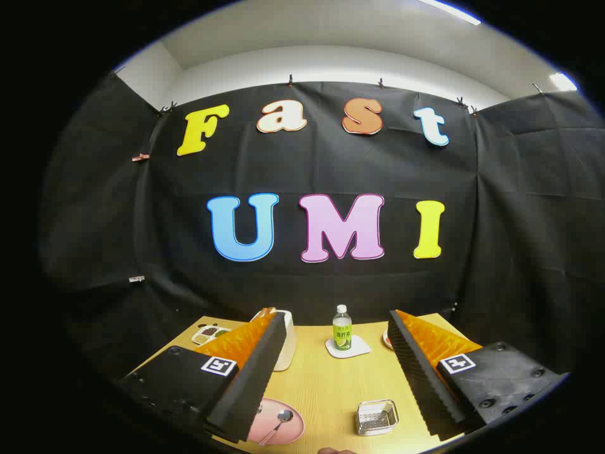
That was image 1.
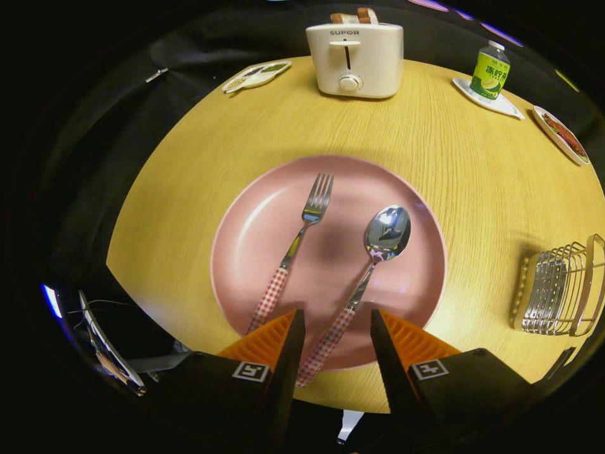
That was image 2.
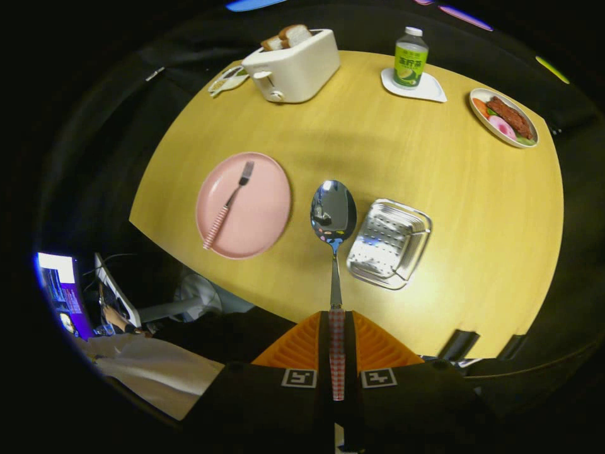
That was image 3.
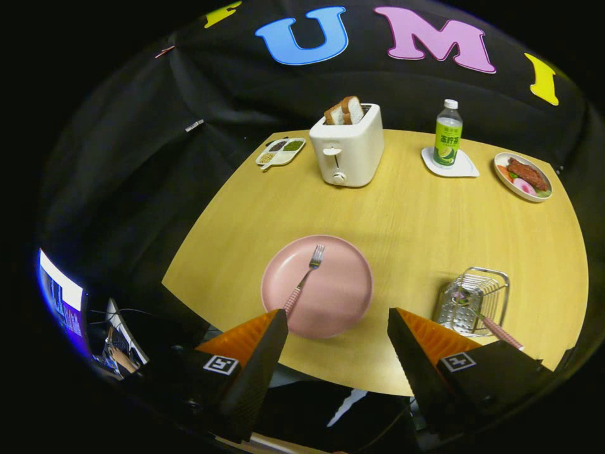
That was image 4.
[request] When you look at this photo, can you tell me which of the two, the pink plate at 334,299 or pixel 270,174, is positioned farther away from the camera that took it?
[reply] pixel 270,174
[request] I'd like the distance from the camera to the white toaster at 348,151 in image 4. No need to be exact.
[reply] ~38 cm
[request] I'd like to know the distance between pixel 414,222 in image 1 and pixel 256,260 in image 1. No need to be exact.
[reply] ~72 cm
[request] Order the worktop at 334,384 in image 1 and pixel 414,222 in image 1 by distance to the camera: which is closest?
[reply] the worktop at 334,384 in image 1
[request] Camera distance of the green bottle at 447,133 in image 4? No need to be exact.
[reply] ~33 cm
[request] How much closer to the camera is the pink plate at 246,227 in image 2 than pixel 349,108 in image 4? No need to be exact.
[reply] 17 cm
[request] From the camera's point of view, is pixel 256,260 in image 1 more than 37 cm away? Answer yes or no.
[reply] yes
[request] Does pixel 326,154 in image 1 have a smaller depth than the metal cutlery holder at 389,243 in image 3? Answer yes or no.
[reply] no
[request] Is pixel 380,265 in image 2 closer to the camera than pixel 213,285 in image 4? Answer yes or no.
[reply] yes
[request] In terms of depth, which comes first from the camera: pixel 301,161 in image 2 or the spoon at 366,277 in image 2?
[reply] the spoon at 366,277 in image 2
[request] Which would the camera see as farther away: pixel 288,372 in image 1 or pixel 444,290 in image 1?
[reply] pixel 444,290 in image 1
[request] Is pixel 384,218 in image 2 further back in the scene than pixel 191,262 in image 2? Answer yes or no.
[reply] no
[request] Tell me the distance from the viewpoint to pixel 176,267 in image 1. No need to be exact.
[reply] ~92 cm
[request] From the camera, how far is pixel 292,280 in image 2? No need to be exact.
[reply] ~18 cm
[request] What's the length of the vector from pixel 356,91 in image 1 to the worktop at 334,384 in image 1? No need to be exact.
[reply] ~137 cm
